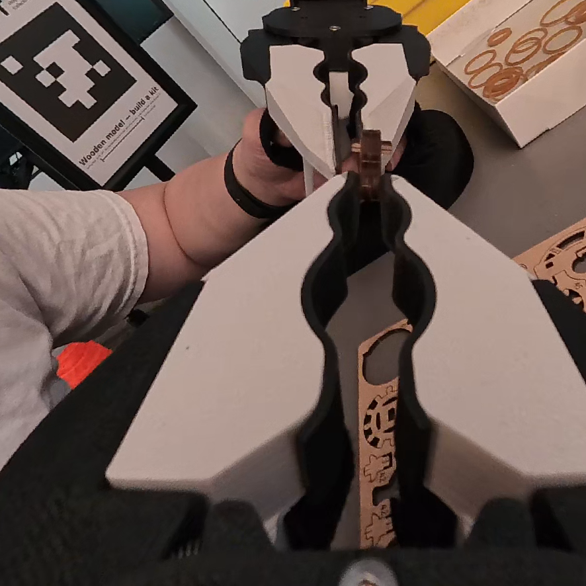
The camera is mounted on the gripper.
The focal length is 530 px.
**Say the depth of the point at (104, 397).**
0.082 m

**Distance between the point at (407, 48) and the point at (270, 433) please**
0.220 m

**Between the point at (341, 482) and the point at (104, 397), how far is it?**
0.176 m

**Determine whether the point at (351, 429) is positioned at a distance of less than 0.58 m from the camera. Write 1 for yes and 0 for no.**
1

**Do you think the point at (407, 48) or the point at (508, 436) is closer to the camera?**
the point at (508, 436)

**Is the point at (270, 433) more in the foreground than the point at (341, 482)? Write 1 for yes and 0 for no.**
1

